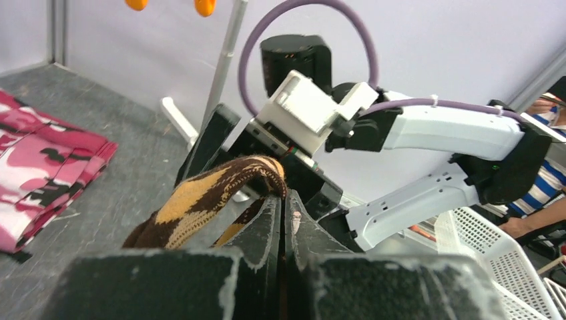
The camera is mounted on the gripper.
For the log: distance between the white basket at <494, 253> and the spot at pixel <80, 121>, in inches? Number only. 46.0
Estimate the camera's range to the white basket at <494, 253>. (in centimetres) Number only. 88.0
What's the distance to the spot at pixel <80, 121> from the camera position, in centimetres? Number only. 60.1
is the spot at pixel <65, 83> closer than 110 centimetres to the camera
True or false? True
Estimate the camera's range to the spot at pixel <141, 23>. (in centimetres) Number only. 66.9
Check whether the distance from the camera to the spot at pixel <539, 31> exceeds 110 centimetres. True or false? False
